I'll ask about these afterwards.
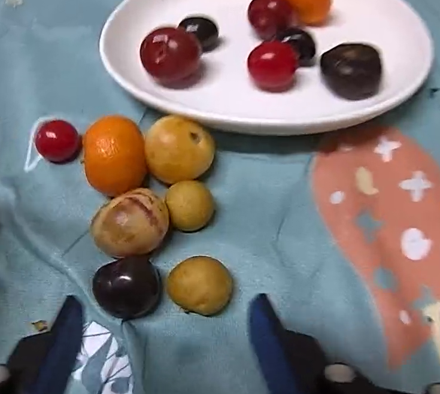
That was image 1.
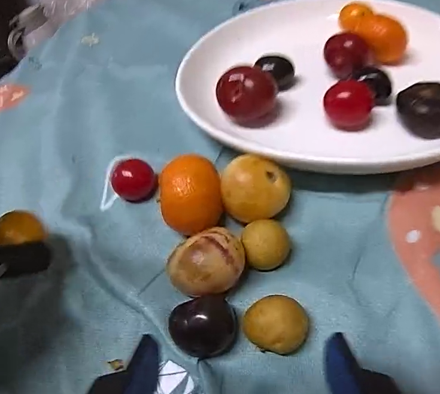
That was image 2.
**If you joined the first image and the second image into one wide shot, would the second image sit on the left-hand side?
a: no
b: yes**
b

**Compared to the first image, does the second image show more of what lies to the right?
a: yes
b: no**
b

